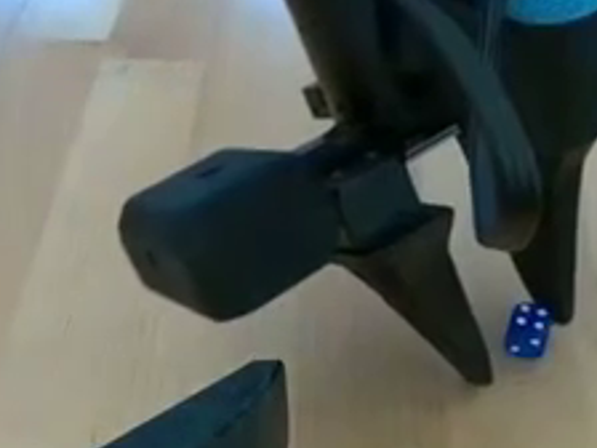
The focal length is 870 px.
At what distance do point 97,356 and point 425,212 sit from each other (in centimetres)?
12.2

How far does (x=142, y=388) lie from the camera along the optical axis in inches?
11.16

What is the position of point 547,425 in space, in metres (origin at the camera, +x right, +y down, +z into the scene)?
(0.079, 0.064, 0.265)

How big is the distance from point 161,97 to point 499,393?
0.678ft

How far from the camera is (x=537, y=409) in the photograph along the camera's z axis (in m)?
0.270

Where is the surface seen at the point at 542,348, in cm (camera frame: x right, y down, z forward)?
(8.3, 4.2, 28.2)

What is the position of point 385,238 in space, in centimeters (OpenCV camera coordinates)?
(2.4, 0.4, 23.8)

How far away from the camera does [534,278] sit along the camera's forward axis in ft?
0.931

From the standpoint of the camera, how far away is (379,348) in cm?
29.1

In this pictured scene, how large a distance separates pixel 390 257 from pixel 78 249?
139 millimetres

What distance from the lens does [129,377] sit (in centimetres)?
28.7

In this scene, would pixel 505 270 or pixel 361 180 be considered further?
pixel 505 270

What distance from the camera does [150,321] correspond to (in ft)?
0.999

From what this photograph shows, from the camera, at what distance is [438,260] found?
24.8 centimetres

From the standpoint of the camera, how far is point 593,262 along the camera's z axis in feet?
1.040

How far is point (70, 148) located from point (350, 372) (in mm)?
161

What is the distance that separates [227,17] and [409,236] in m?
0.243

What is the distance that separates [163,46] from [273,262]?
234 mm

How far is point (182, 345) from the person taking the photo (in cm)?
29.6
